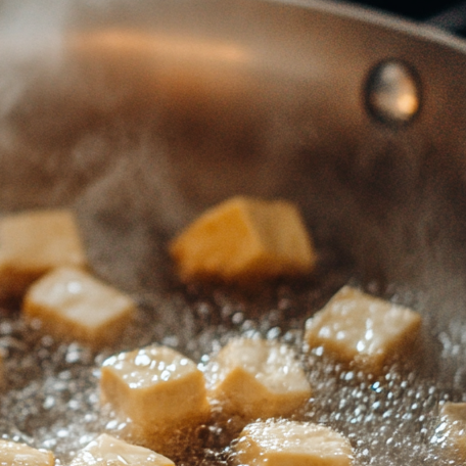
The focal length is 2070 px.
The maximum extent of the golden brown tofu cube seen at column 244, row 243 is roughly twenty-nine millimetres.
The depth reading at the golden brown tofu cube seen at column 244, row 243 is four hundred thirty-one millimetres.
